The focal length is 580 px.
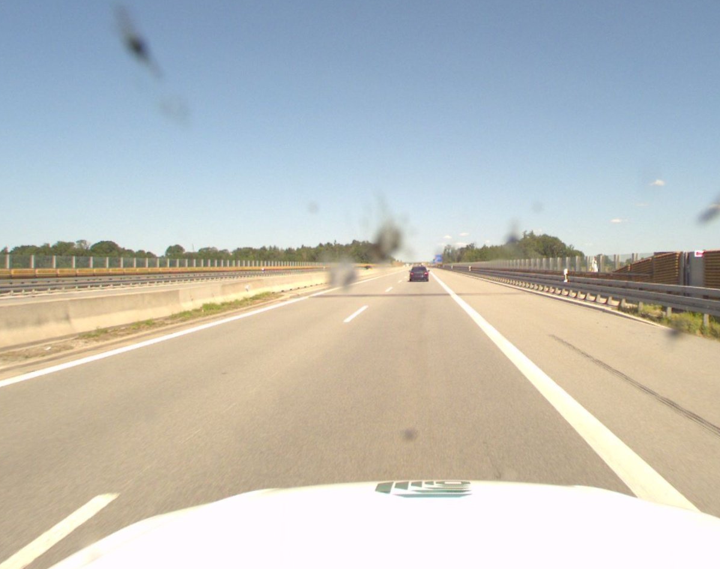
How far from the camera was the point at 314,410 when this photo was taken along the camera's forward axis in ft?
20.6

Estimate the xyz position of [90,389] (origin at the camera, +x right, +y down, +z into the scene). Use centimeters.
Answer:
(-338, 131, 788)

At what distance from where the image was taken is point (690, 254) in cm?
1603

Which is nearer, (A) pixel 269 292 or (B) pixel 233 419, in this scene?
(B) pixel 233 419

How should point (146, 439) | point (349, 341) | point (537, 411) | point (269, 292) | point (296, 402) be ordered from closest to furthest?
point (146, 439) → point (537, 411) → point (296, 402) → point (349, 341) → point (269, 292)

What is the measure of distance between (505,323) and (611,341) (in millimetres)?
3916

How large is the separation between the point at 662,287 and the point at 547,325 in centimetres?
371

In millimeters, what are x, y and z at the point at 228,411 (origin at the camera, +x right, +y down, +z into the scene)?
(-1370, 1337, 6493)

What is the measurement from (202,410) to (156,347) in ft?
19.1

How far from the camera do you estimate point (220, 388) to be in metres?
7.62

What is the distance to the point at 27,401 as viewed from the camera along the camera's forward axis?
7398mm

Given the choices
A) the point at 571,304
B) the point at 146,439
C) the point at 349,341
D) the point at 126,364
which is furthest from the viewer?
the point at 571,304

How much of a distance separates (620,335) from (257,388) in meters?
7.68

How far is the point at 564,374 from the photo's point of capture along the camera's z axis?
7.65 metres

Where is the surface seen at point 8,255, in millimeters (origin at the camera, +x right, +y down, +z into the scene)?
(-18735, -1577, 33433)

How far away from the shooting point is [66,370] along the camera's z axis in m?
9.48

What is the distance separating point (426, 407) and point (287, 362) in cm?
379

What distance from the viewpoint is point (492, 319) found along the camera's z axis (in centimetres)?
1560

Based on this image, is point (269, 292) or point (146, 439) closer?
point (146, 439)

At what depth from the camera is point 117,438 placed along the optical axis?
18.2 ft

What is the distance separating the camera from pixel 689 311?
1193 centimetres

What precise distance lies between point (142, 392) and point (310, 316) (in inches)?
433

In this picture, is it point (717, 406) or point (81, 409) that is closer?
point (717, 406)
